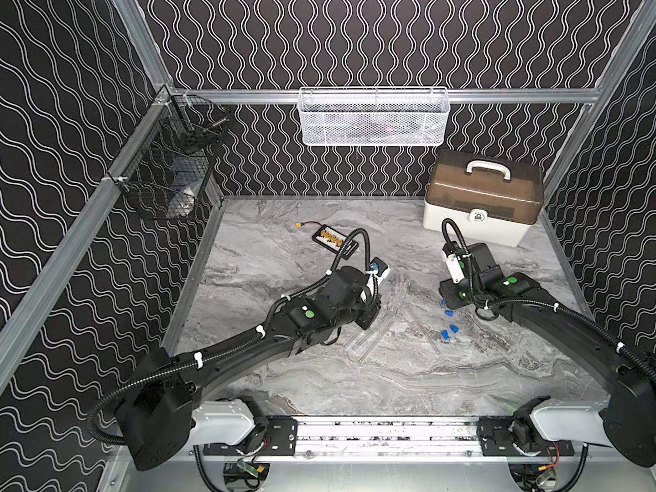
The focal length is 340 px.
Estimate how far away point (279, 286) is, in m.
1.001
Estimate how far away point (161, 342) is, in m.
0.945
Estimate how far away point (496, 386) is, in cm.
83.2
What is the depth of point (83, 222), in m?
0.644
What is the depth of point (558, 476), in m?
0.716
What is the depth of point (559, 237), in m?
1.170
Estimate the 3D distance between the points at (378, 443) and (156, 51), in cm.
108.7
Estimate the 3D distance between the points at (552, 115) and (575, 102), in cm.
6.5
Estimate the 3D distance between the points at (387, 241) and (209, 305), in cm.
56.7
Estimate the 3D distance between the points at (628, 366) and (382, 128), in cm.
77.2
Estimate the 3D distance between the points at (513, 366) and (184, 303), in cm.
93.8
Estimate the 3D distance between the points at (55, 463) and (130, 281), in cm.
35.9
